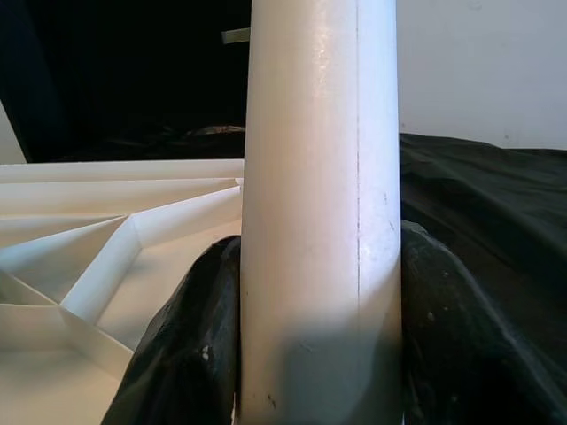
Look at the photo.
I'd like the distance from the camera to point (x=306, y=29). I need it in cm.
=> 7.4
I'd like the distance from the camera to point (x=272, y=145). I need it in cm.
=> 7.3
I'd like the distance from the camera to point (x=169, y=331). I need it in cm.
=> 6.1
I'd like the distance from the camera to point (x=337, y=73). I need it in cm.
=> 7.2
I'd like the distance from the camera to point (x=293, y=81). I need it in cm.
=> 7.3
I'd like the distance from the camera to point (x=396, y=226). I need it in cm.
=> 7.5
